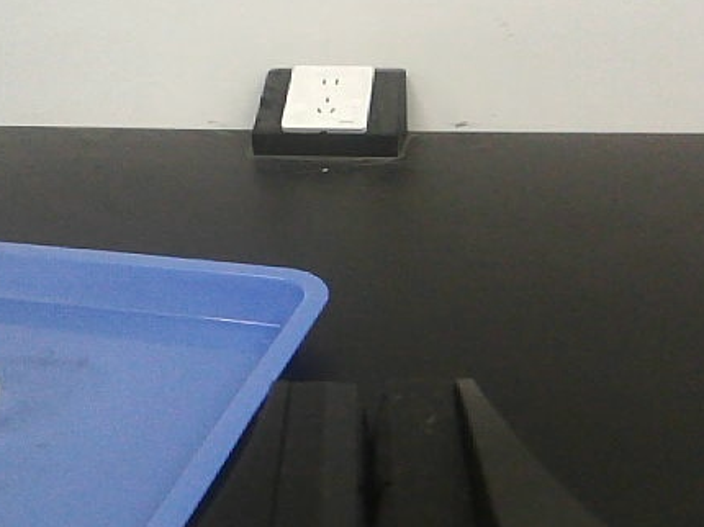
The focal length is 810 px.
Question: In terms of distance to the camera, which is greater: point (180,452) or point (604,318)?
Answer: Point (604,318).

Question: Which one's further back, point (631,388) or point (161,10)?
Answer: Point (161,10).

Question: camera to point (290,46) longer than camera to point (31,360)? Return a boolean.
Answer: True

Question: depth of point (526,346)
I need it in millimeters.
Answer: ~468 mm.

